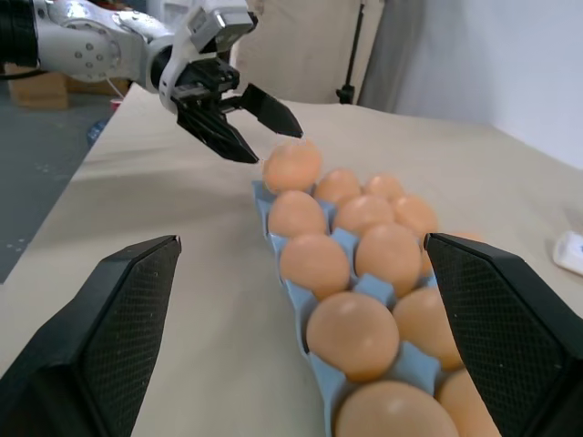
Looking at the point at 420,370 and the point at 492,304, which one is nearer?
the point at 492,304

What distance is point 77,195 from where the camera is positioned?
340 millimetres

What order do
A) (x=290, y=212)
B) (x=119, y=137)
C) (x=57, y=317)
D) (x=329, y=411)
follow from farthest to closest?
(x=119, y=137) > (x=290, y=212) > (x=329, y=411) > (x=57, y=317)

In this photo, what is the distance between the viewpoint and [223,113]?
327 millimetres

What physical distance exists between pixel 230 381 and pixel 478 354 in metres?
0.15

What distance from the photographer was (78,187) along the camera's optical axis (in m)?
0.35

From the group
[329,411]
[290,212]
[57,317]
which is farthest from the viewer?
[290,212]

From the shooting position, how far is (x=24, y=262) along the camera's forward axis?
0.841ft

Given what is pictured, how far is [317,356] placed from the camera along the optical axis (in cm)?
17.9

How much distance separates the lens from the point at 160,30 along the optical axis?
0.33 m

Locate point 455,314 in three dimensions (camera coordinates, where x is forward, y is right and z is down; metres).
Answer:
(0.087, 0.041, 0.024)

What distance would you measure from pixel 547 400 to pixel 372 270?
18.1 cm

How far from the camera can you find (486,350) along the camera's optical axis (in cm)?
7.4

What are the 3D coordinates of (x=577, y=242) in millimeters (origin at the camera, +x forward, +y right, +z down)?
(356, 294, 25)

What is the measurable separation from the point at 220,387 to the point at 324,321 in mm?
67

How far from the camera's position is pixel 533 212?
1.539 feet

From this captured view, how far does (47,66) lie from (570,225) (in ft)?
1.98

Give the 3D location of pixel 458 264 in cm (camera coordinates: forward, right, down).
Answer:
(8.7, 4.2, 1.1)

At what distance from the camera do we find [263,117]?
0.36 metres

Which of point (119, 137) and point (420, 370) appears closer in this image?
point (420, 370)

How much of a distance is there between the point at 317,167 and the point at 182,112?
0.408 ft

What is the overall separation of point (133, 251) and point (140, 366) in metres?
0.03

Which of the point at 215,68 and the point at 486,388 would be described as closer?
the point at 486,388
